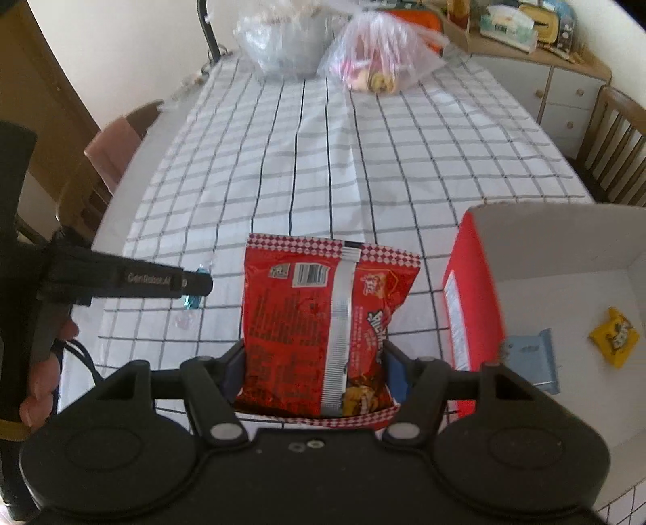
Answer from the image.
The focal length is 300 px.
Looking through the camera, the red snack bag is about 5.3 inches away.
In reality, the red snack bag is 2.5 inches wide.
